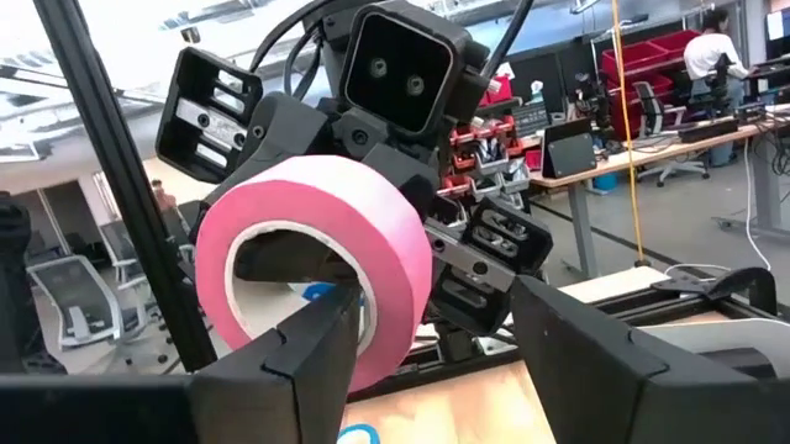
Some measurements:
Input: Would the blue tape roll seen at 361,427 need a longer hook than the pink roll seen at 319,196 to pull it in to the camera?
Output: Yes
Input: Cropping slivers off the image's lower edge, which object is lost sooner, the pink roll seen at 319,196 or the blue tape roll seen at 361,427?
Output: The blue tape roll
